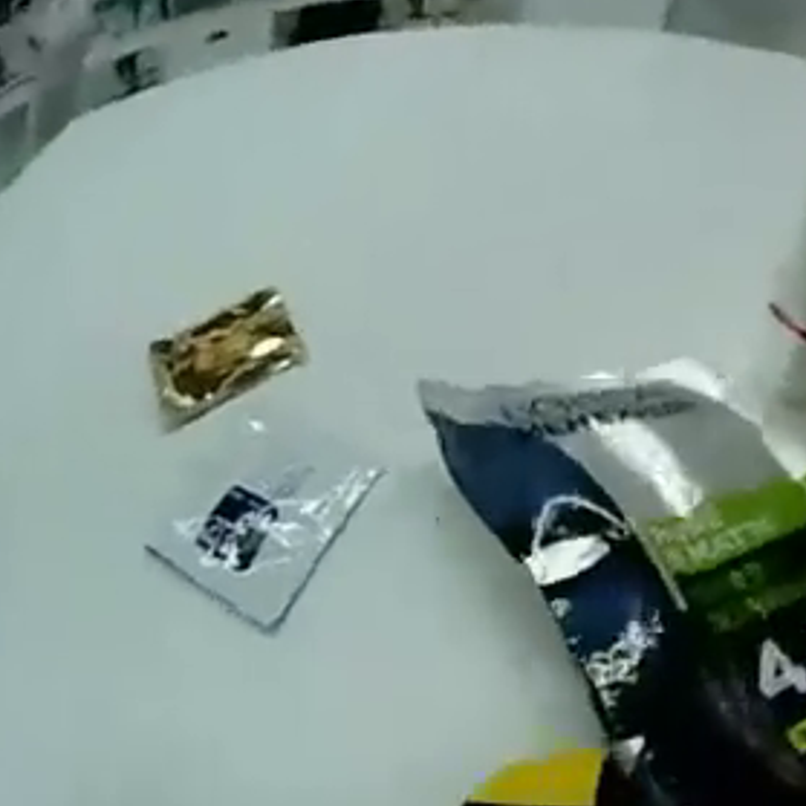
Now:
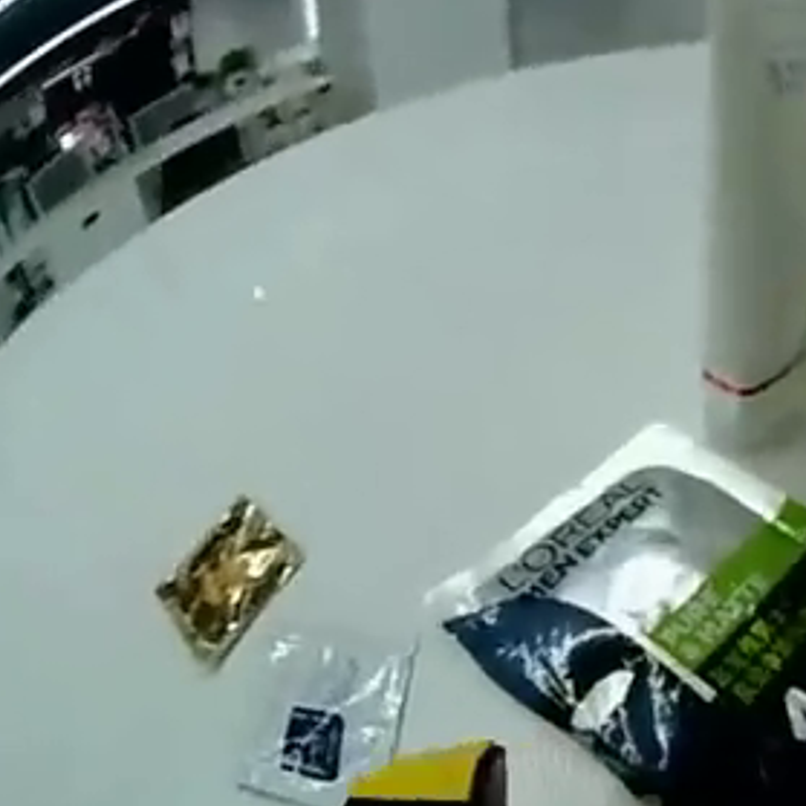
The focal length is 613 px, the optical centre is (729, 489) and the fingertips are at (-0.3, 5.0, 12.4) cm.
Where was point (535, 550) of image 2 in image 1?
[549, 401]
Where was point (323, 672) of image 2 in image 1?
[280, 463]
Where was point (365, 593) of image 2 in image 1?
[354, 401]
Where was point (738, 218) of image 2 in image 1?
out of view
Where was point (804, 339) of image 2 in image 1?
out of view
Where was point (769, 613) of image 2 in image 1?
[768, 560]
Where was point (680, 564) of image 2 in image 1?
[689, 477]
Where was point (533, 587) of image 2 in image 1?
[533, 427]
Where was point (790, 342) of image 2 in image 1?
out of view
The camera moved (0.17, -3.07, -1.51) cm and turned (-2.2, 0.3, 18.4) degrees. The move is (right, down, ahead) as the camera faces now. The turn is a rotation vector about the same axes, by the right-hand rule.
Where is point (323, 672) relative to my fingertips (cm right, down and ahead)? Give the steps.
Match in image 1: (280, 463)
Lens distortion: too large to triangulate
Depth ≈ 16.5 cm
Right of the camera ≈ -13.6 cm
Down from the camera ≈ 6.1 cm
Offset = (right, down, depth) - fingertips = (-13.6, 6.1, 16.5) - (-0.3, 5.0, 12.4) = (-13.3, 1.1, 4.1) cm
Is that point where the fingertips would close? no
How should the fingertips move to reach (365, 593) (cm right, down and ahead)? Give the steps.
Match in image 1: (354, 401)
Lens distortion: too large to triangulate
Depth ≈ 18.7 cm
Right of the camera ≈ -12.9 cm
Down from the camera ≈ 3.7 cm
Offset = (right, down, depth) - fingertips = (-12.9, 3.7, 18.7) - (-0.3, 5.0, 12.4) = (-12.6, -1.3, 6.3) cm
Is that point where the fingertips would close? no
